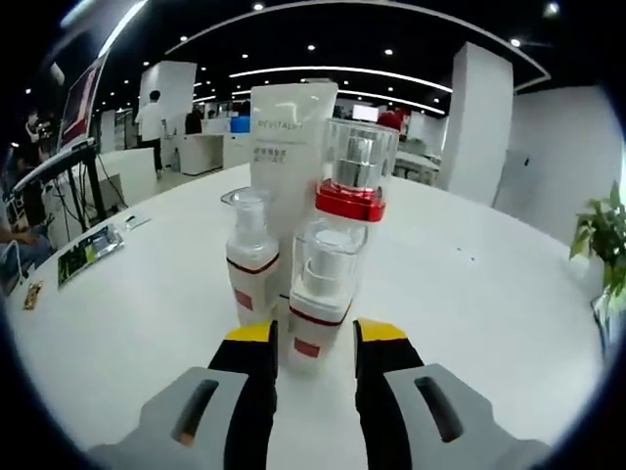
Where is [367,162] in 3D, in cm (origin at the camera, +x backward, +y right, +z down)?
(-9.5, 2.6, -3.4)

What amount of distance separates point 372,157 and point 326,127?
0.098ft

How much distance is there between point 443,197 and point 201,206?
773 millimetres

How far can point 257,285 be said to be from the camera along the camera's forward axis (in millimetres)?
116

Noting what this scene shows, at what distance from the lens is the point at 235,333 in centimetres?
8.3

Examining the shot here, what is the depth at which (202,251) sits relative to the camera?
9.78 inches

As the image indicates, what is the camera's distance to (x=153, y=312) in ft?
0.484

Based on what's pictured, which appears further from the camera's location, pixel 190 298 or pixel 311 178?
pixel 190 298

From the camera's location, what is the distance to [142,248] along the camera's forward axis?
0.228 m

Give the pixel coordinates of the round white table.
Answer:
(127,323)

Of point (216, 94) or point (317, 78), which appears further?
point (317, 78)

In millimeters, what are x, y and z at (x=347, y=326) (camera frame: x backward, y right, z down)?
(-176, 30, 88)

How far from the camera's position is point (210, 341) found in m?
0.142

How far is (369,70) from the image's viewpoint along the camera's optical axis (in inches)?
139.71

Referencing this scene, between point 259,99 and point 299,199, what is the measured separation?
0.070 meters

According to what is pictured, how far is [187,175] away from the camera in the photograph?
3.035m

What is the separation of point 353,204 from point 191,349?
16.8 cm

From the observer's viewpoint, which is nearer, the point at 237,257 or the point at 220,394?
the point at 220,394
